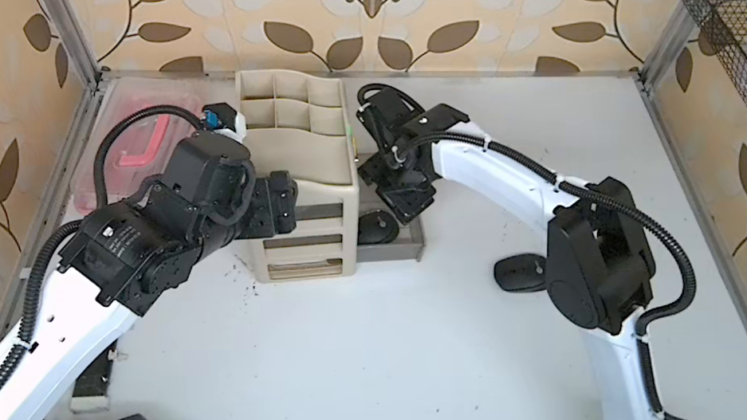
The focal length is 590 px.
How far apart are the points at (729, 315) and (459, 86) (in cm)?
60.7
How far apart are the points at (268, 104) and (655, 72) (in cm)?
87.5
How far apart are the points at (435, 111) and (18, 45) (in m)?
0.757
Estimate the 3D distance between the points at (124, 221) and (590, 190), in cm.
43.0
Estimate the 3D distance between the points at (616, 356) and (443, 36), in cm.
74.5
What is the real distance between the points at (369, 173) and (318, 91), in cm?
14.6
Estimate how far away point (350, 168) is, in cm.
77.0
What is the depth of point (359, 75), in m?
1.273
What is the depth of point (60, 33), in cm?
115.7
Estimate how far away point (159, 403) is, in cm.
86.8
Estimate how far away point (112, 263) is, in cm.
45.5
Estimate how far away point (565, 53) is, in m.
1.223
